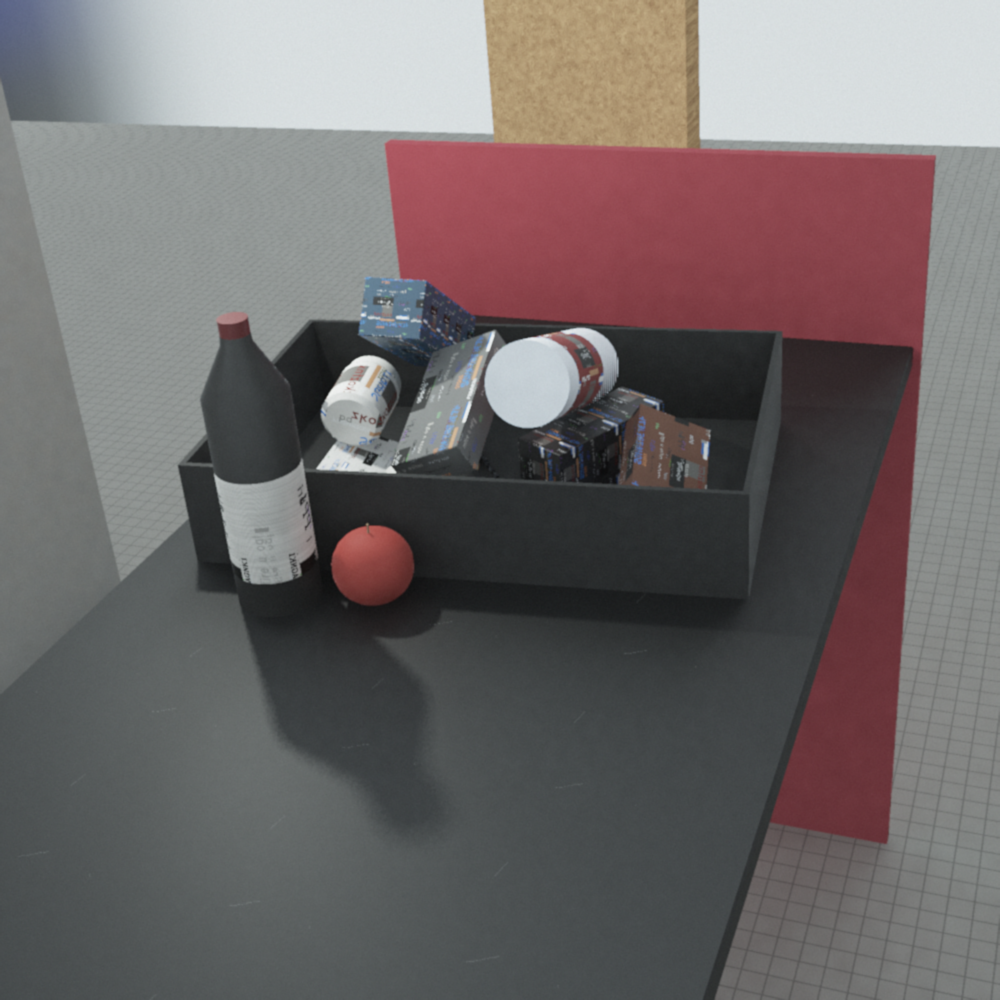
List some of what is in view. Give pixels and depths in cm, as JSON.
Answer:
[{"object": "jar", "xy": [361, 401], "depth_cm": 164.7}, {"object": "bottle", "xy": [259, 476], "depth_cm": 142.3}]

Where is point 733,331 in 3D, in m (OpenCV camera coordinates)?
(0.279, -0.201, 1.750)

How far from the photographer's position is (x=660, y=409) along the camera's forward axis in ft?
5.44

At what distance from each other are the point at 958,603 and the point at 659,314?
4.037ft

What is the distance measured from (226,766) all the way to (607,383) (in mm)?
616

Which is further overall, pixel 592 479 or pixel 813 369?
pixel 813 369

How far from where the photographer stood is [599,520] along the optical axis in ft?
4.79

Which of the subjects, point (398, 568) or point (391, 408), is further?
point (391, 408)

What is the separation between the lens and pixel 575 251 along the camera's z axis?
2.07 meters

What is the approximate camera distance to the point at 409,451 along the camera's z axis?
155.6cm

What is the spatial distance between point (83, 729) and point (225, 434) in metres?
0.30

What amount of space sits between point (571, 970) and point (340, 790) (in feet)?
0.94

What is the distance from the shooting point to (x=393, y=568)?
4.812 ft

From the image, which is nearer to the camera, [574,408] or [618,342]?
[574,408]

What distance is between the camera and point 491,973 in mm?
1065

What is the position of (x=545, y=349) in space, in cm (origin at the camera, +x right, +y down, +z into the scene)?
(4.5, -15.0, 145.7)

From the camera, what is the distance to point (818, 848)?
2.39 m

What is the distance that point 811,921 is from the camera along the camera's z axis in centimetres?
225.1
